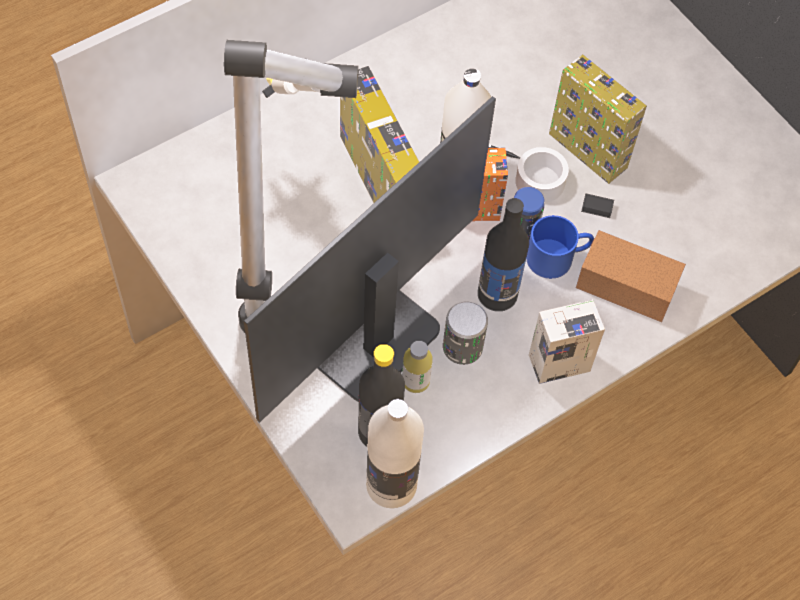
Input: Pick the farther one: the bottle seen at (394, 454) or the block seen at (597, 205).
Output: the block
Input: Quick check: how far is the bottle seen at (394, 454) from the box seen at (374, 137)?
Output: about 0.64 m
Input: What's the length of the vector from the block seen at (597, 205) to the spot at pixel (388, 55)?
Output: about 0.55 m
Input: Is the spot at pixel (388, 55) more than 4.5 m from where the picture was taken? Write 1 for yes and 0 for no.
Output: 0
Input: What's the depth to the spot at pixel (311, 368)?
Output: about 2.39 m
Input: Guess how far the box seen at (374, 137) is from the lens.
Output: about 2.54 m
